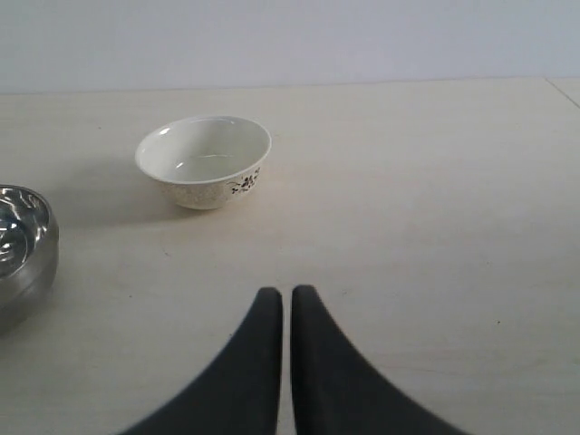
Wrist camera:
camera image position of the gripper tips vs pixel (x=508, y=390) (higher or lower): higher
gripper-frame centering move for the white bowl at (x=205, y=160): left: 8.4 cm; down: 5.5 cm
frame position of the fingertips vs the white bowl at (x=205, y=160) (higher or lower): lower
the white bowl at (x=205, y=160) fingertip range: 37.1 cm
